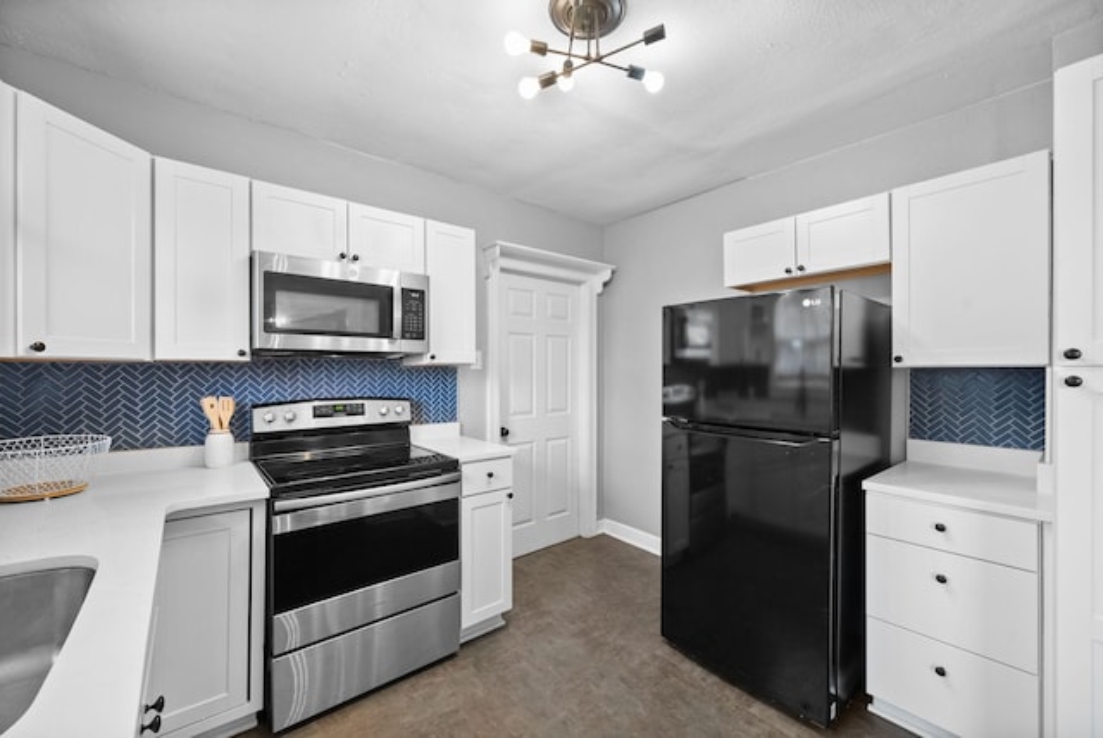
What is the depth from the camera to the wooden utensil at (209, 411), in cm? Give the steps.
Opposite edges: (208, 395), (212, 431)
Actual size across the line of sight ≈ 15.7 cm
Size in the image = √((212 - 208)² + (431 - 395)²) = 36 px
Focal length ≈ 480 px
Distance = focal length · actual size / size in the image = 480 · 15.7 / 36 = 209.3 cm
